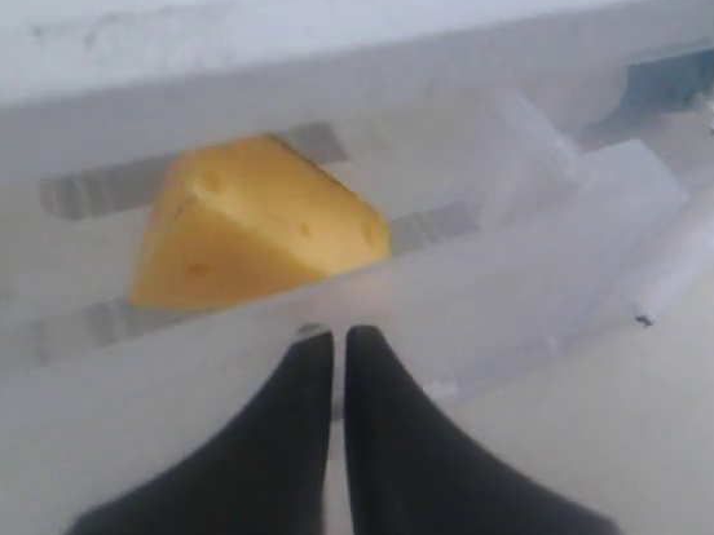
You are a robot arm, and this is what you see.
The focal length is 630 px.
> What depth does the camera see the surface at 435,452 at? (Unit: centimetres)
7.3 cm from the camera.
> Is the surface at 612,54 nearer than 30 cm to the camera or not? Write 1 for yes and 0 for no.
1
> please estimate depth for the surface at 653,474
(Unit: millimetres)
Maybe 341 mm.
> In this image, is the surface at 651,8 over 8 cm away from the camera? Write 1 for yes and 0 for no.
1
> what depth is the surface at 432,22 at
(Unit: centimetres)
Maybe 14.0 cm.
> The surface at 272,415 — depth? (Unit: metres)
Around 0.083 m.
